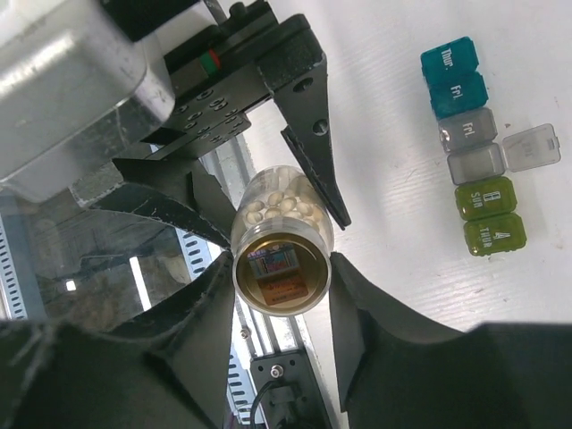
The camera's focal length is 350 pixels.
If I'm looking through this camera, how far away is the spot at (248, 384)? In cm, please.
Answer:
39.6 cm
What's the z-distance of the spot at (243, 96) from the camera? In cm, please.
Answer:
14.2 cm
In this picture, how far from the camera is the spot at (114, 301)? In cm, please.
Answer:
46.9 cm
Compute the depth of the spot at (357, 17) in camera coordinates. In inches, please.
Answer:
12.9 in
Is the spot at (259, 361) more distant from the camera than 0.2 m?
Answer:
yes
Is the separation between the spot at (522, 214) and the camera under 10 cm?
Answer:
no
